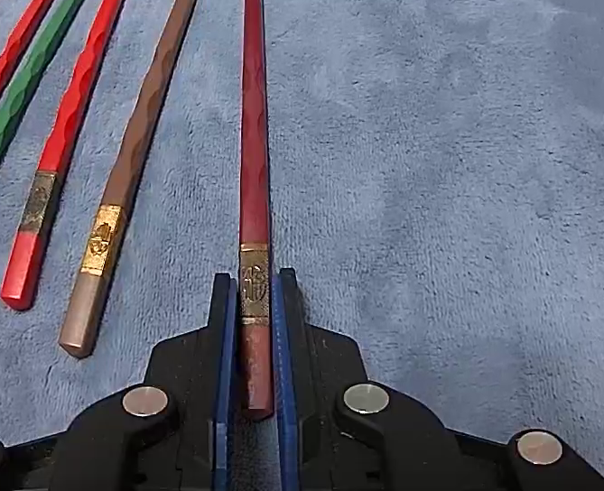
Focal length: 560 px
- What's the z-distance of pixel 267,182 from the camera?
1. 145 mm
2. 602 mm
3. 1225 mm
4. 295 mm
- 1.
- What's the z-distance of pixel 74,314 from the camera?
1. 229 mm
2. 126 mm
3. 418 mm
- 2.
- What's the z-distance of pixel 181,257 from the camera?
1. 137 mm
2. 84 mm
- 1.
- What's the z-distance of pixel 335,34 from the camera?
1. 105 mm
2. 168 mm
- 2.
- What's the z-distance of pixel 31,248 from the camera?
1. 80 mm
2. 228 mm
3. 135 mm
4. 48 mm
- 3.
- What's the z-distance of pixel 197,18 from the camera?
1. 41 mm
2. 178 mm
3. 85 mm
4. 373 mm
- 2.
